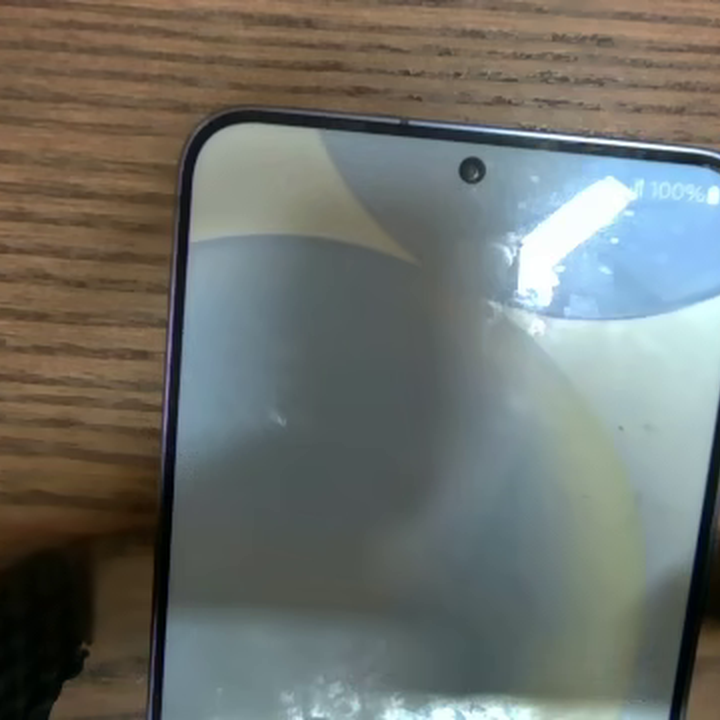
pointing at the phone at (411, 641): required horizontal and vertical move
(Unit: millimeters)
Right 4 millimetres, then down 4 millimetres
